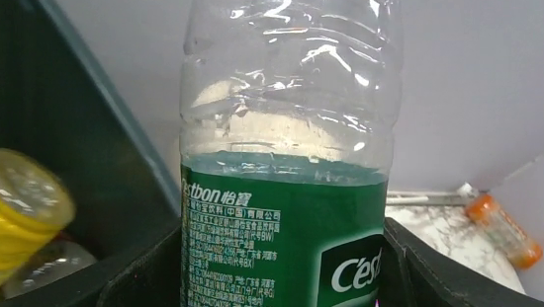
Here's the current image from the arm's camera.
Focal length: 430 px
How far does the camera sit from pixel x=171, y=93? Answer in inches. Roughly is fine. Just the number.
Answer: 20
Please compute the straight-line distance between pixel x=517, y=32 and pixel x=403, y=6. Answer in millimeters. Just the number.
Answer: 190
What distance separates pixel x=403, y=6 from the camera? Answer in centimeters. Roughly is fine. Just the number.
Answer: 46
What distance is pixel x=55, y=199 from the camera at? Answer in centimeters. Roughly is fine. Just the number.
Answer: 29
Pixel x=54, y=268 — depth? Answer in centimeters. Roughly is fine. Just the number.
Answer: 31
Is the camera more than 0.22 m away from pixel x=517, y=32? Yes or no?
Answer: yes
